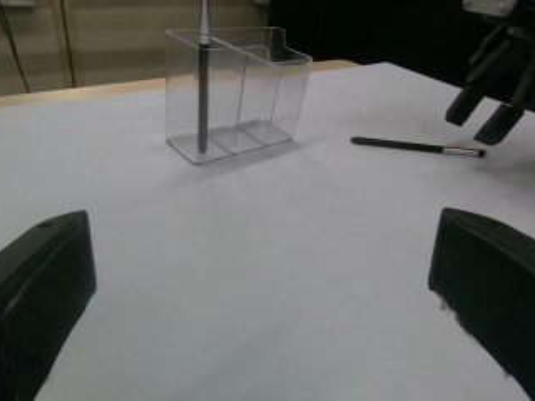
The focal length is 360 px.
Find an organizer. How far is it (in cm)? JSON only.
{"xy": [258, 71], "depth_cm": 30.4}
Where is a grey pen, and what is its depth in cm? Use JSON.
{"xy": [204, 27], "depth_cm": 25.8}
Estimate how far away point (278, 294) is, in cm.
21.6
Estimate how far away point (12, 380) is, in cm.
6.1
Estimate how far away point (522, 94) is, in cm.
32.5
